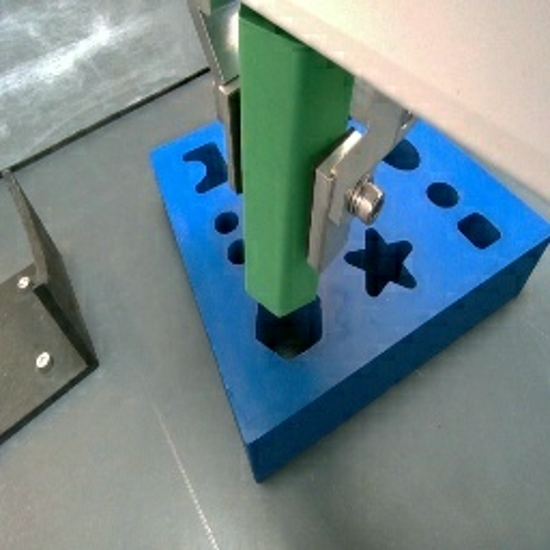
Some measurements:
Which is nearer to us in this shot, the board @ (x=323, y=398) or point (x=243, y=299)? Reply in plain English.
Between the board @ (x=323, y=398) and point (x=243, y=299), the lens is nearest to the board @ (x=323, y=398).
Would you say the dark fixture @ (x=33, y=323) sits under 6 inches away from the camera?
No
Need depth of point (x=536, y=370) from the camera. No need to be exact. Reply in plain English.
Point (x=536, y=370) sits 9 inches from the camera.
